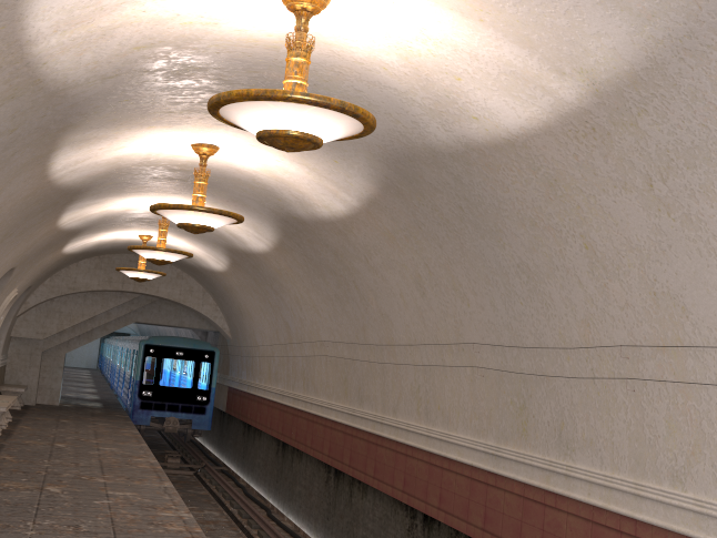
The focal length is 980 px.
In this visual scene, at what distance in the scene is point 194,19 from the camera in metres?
6.27

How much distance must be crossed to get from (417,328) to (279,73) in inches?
174

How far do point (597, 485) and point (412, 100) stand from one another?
322 cm

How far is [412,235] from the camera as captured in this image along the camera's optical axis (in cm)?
992

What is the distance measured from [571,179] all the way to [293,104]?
220 centimetres

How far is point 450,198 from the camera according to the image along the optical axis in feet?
27.8

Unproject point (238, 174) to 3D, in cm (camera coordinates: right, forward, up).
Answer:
(-145, 1181, 114)

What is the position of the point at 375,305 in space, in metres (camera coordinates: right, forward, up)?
(0.22, 12.38, -0.46)

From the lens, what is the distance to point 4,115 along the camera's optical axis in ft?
22.6

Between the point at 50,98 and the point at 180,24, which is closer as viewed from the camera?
the point at 180,24

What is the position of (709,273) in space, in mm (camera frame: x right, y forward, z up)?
(2084, 5875, -26)

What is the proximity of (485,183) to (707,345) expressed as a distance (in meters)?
2.29

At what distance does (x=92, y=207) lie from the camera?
14533mm

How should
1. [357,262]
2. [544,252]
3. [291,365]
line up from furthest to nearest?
[291,365] → [357,262] → [544,252]

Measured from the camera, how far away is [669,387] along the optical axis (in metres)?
6.60

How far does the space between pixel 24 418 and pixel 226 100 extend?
679 inches

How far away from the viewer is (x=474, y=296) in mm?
9323

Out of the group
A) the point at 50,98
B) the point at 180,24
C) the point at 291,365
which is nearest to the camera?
the point at 180,24

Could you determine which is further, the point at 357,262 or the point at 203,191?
the point at 357,262

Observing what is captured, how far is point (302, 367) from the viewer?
1735 cm

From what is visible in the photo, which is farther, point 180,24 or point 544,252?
point 544,252

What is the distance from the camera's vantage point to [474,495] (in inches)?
382

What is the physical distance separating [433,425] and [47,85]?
598 centimetres
